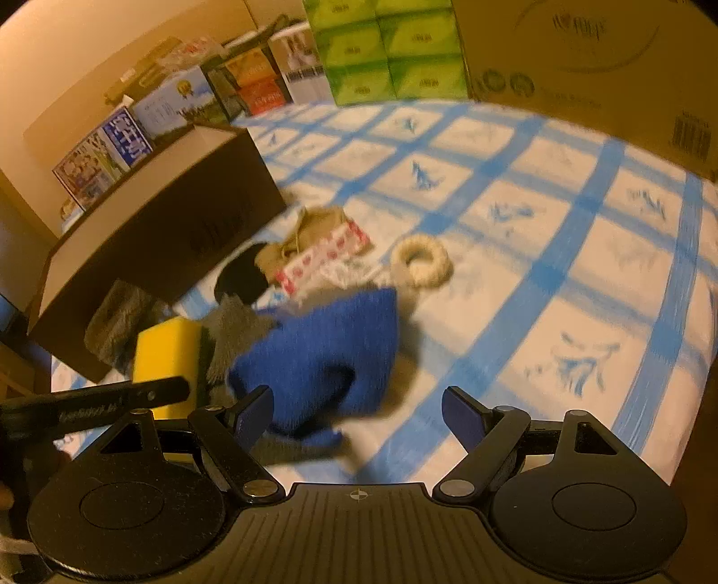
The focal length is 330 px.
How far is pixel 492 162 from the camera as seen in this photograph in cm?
33.6

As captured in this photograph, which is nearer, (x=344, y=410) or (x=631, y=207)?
(x=344, y=410)

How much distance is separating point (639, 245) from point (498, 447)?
278mm

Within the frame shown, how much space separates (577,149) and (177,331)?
466 millimetres

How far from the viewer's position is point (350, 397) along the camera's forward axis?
0.201 m

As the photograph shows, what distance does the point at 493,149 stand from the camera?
349 mm

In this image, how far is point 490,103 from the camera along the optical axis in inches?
16.47

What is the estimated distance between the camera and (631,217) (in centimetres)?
23.7

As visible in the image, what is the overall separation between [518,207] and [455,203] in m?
0.065

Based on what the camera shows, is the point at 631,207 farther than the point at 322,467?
Yes

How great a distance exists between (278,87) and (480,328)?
2.467ft

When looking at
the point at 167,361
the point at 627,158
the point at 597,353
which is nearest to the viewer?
the point at 597,353

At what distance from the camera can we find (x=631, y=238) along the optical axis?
0.225 metres

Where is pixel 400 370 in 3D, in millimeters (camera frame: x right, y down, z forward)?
(30, 42, 231)

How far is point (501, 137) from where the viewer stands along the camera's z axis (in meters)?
0.361

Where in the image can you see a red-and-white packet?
(323, 256)

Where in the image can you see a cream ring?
[422, 261]

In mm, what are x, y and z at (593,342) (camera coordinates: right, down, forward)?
(165, 22, 193)

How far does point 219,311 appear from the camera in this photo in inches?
9.94
